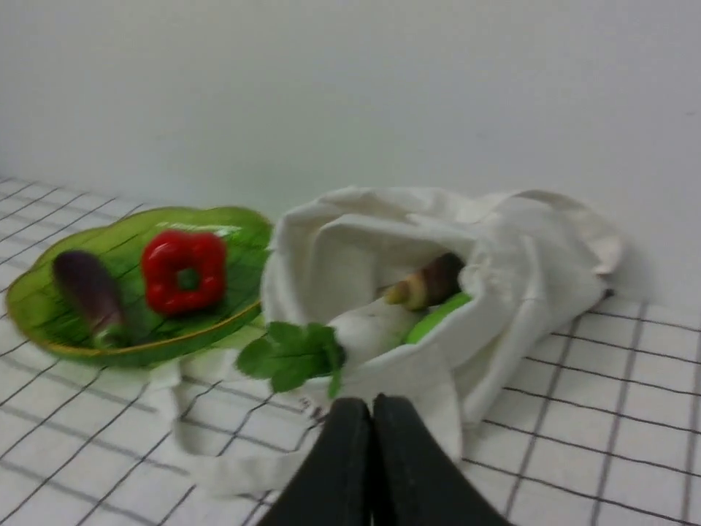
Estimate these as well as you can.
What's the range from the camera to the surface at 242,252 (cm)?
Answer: The depth is 60.9 cm.
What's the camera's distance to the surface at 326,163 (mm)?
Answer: 634 mm from the camera.
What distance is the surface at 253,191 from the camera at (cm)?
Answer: About 68.5 cm.
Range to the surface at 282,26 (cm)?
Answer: Depth: 57.6 cm.
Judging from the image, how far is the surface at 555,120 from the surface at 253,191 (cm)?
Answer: Approximately 30.9 cm.
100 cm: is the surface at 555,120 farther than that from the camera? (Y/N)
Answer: N
